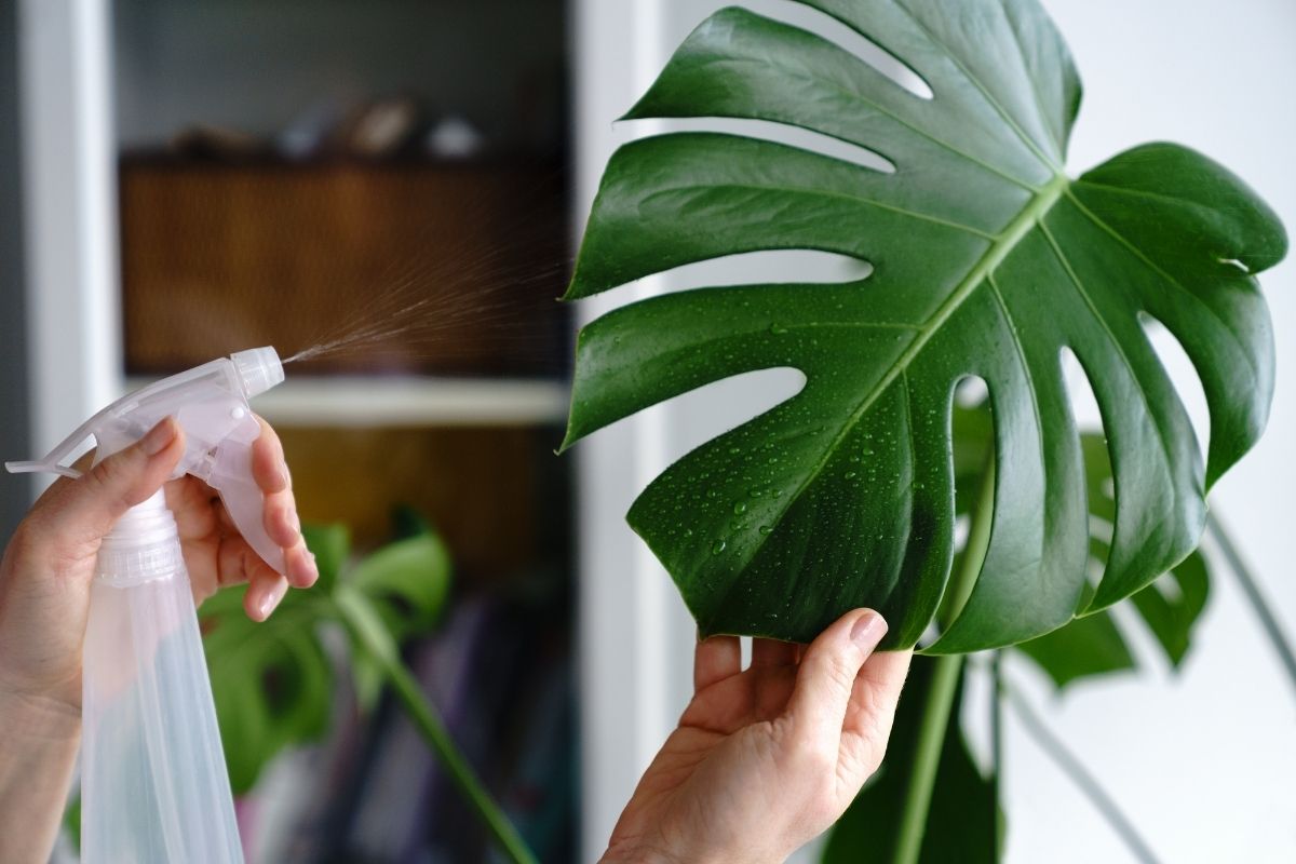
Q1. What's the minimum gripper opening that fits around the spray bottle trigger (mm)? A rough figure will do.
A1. About 15 millimeters.

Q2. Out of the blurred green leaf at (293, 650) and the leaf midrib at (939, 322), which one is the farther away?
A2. I think the blurred green leaf.

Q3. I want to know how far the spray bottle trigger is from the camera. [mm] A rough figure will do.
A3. 547 millimeters from the camera.

